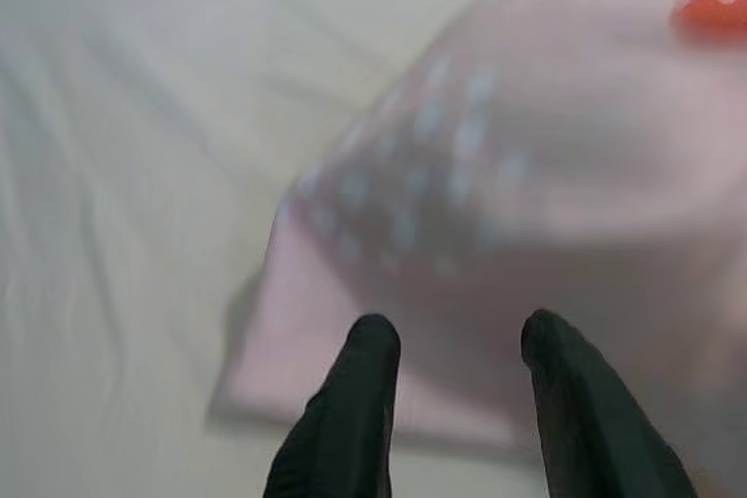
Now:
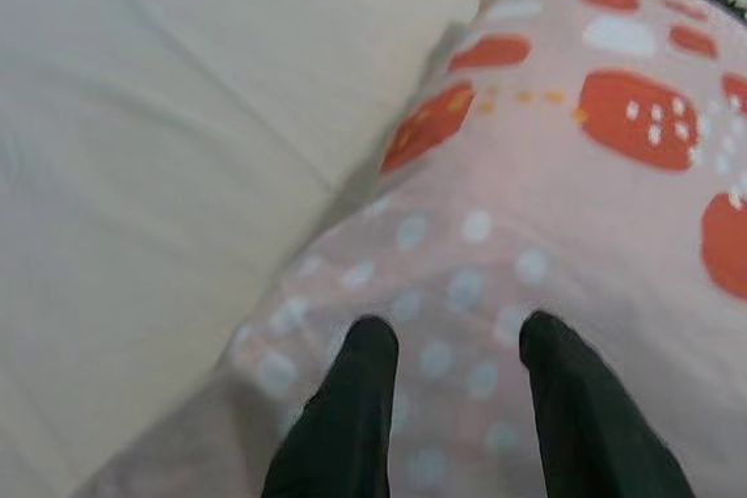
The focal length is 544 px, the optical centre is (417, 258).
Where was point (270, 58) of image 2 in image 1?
[410, 25]
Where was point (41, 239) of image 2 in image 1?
[226, 209]
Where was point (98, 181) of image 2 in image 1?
[268, 156]
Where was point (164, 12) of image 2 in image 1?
[313, 0]
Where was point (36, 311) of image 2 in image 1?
[226, 269]
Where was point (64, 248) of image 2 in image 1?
[244, 216]
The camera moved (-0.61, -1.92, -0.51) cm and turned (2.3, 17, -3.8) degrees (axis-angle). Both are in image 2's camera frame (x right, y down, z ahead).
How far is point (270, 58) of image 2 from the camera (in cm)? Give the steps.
Match in image 1: (410, 25)
Lens distortion: small
Without the rotation = (410, 25) rotated by (-2.3, -17, 3.8) degrees = (260, 35)
Disparity in y = 35 − 58 = -23 px
Pixels from centre = 35 − 258 = -223 px
Depth = (focal length × move down − pixels from centre × move ahead) / disparity = (544 × (-1.92) − (-223) × (-0.51)) / (-23) = (-1044.48 − 113.73) / (-23) = -1158.21 / (-23) = 50.4 cm
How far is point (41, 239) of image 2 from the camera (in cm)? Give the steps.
Match in image 1: (226, 209)
Lens distortion: small
Without the rotation = (226, 209) rotated by (-2.3, -17, 3.8) degrees = (22, 204)
Disparity in y = 204 − 239 = -35 px
Pixels from centre = 204 − 258 = -54 px
Depth = (focal length × move down − pixels from centre × move ahead) / disparity = (544 × (-1.92) − (-54) × (-0.51)) / (-35) = (-1044.48 − 27.54) / (-35) = -1072.02 / (-35) = 30.6 cm
